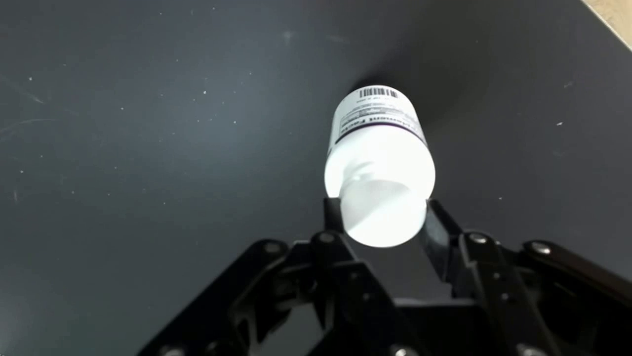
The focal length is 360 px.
additional distance the surface at (306, 180) beyond the surface at (511, 109): 5.0 cm.
the surface at (253, 108) camera depth: 27.1 cm.
the bottle camera range: 16.3 cm.
